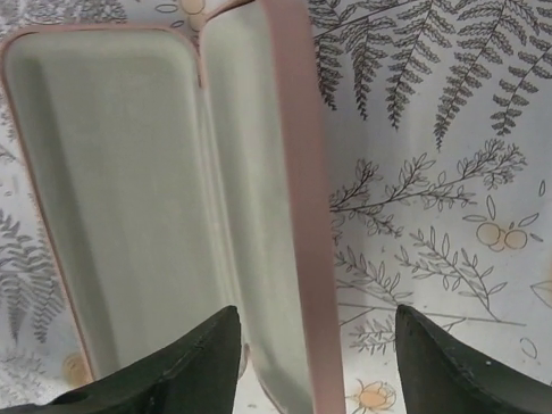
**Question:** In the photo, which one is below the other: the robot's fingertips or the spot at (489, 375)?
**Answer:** the spot at (489, 375)

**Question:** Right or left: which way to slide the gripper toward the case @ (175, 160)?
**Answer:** left

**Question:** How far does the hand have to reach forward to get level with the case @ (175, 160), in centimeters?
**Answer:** 8.3

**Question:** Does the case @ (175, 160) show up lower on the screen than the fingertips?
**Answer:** no

